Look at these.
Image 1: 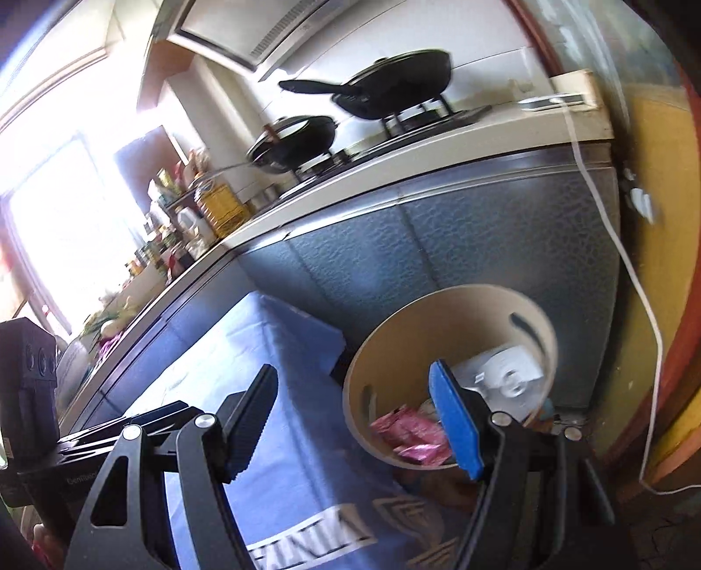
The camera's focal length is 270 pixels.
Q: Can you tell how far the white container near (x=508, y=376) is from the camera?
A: ~19.2 cm
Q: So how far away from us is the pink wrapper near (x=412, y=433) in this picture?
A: ~24.3 cm
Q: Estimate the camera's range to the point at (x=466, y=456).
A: ~7.0 cm
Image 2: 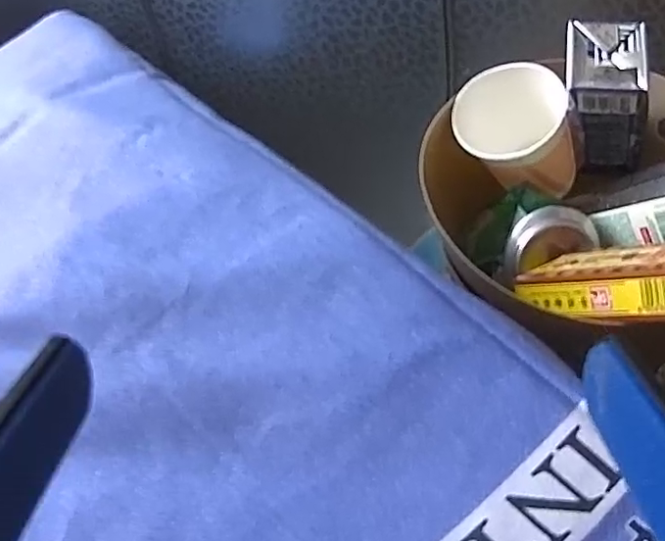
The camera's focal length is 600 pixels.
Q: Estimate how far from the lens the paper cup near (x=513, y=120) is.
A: ~34.8 cm
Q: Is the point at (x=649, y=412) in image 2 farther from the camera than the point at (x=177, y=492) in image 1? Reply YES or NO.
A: NO
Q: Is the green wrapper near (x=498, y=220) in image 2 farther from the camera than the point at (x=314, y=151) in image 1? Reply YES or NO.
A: NO
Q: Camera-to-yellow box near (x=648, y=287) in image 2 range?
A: ~23.5 cm
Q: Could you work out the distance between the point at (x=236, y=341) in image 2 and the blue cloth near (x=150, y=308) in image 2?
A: ~4.2 cm
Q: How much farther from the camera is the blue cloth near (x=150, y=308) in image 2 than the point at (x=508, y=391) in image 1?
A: 6.1 cm
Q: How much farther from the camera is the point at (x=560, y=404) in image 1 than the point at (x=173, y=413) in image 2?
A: 30.8 cm
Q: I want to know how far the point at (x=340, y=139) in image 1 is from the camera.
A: ~98.4 cm
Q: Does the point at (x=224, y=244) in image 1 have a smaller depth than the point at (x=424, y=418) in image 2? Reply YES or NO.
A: NO
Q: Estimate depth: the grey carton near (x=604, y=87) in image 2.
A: ~28.0 cm
